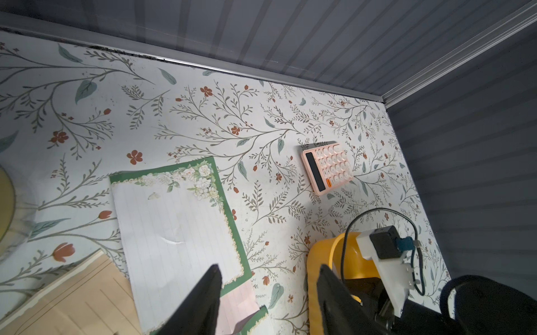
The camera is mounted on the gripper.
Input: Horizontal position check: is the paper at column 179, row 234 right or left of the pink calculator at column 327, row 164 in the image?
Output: left
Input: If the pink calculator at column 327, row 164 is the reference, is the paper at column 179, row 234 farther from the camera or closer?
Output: closer
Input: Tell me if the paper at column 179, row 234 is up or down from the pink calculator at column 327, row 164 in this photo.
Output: down
